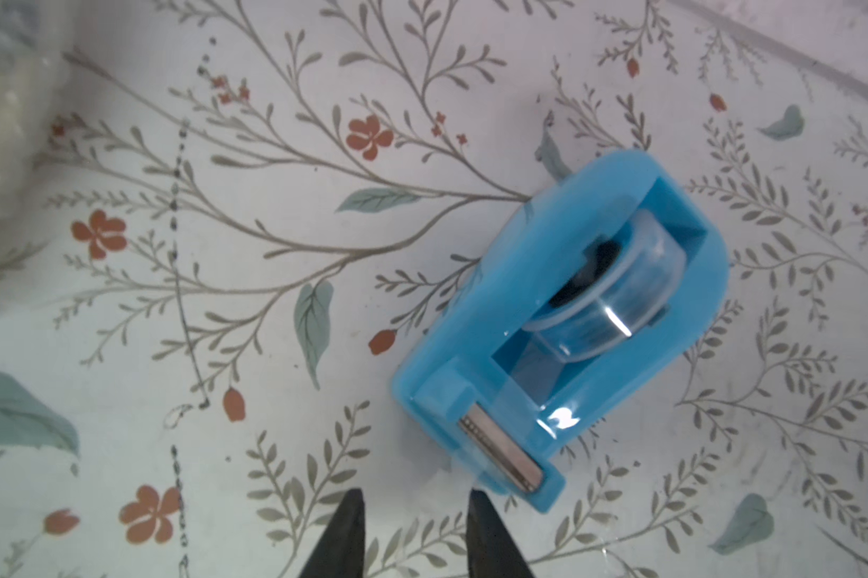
(1) gripper has to go left to reach the blue tape dispenser at pixel (594, 289)?
1) No
2) Yes
Solution: 1
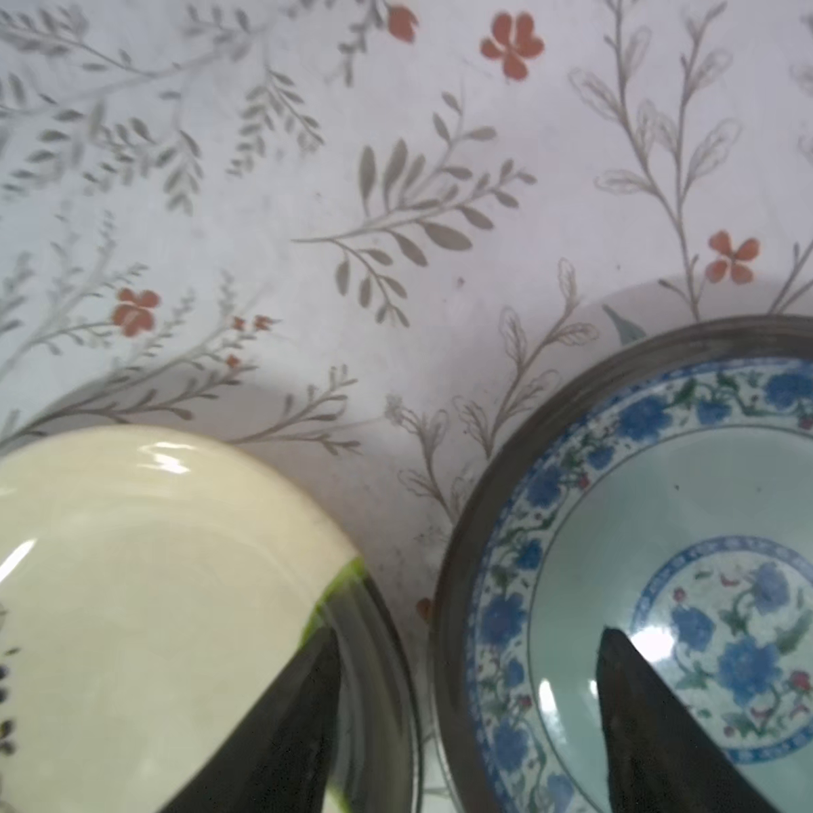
(2) gripper has to go left to reach the round cream dinner plate at pixel (109, 591)?
1) No
2) Yes
Solution: 2
